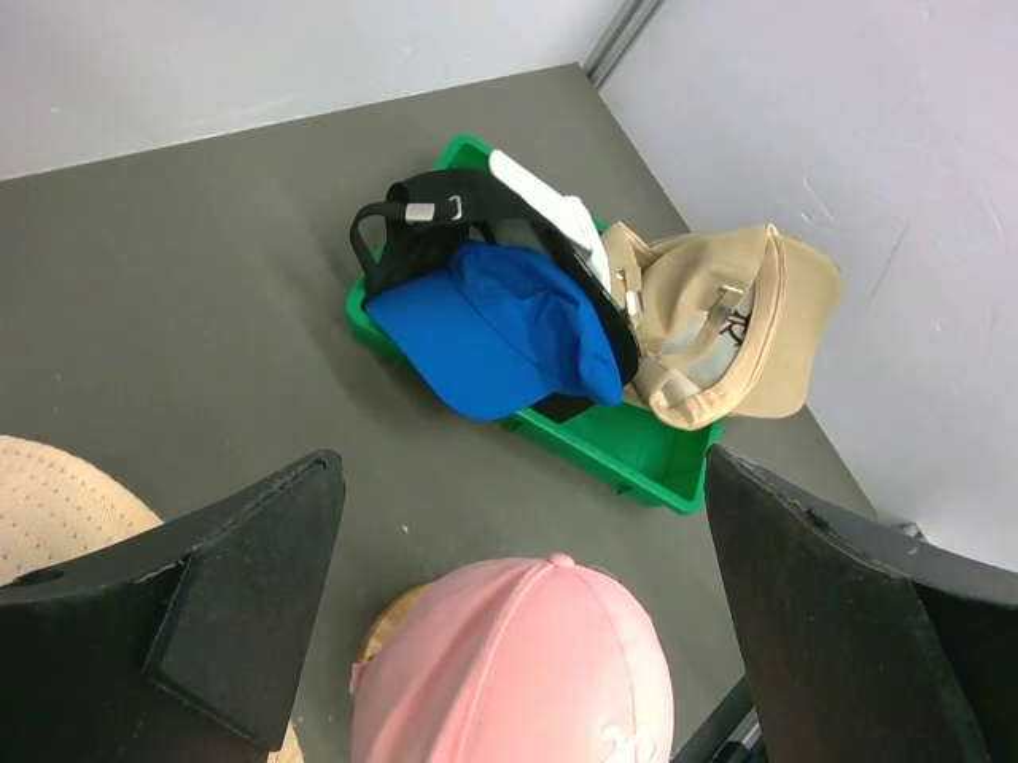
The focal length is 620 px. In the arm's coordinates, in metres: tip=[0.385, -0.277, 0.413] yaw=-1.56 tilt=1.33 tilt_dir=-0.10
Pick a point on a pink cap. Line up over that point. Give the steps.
Pink cap: at (520, 658)
Where the gripper would land: (317, 605)
Offset right in the image ≈ 0.075 m
Offset up in the image ≈ -0.040 m
Image right, in the arm's axes = (cos(yaw), sin(yaw)) = (cos(-1.56), sin(-1.56)) = (0.011, -1.000)
Image up, in the arm's axes = (-sin(yaw), cos(yaw)) = (1.000, 0.011)
Move = offset right · image right + offset up · image up = 0.075 · (0.011, -1.000) + (-0.040) · (1.000, 0.011) = (-0.039, -0.075) m
New position = tip + move = (0.385, -0.277) + (-0.039, -0.075) = (0.346, -0.352) m
Distance to move = √((-0.039)² + (-0.075)²) = 0.085 m
Lined up already (within 0.02 m)? 0.085 ≥ 0.02, so no
